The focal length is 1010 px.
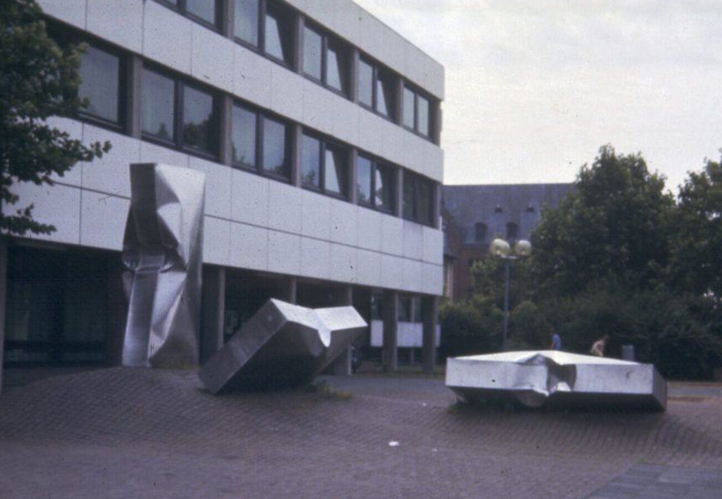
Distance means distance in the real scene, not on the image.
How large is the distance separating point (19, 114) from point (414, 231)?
22.5m

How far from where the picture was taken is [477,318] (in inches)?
2240

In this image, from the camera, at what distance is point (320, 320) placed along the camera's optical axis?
48.7 feet

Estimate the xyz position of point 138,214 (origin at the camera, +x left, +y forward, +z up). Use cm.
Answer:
(362, 1637, 57)

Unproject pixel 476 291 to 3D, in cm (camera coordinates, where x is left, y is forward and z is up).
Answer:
(-912, 7928, -330)

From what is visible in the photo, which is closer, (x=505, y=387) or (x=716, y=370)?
(x=505, y=387)

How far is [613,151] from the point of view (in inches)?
2102

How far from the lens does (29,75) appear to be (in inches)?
555

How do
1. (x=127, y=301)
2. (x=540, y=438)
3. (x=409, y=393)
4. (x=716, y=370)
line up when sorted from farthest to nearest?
(x=716, y=370) > (x=409, y=393) > (x=127, y=301) > (x=540, y=438)

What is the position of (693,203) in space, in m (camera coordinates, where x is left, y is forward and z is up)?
(-14.02, 42.28, 1.94)

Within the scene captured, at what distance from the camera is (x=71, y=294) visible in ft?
71.2

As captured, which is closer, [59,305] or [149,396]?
[149,396]

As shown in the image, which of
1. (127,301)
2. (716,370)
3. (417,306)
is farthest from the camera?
(417,306)

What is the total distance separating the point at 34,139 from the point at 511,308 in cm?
6189

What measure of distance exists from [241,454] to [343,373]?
64.5 ft

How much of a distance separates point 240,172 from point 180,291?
9098mm

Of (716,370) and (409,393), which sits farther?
(716,370)

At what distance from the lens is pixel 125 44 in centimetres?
2056

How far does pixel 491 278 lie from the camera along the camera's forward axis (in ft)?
255

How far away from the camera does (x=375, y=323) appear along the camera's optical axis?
117 feet

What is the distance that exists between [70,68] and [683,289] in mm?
33269

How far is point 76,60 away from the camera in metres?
14.6

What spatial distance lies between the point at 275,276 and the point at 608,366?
1468 cm
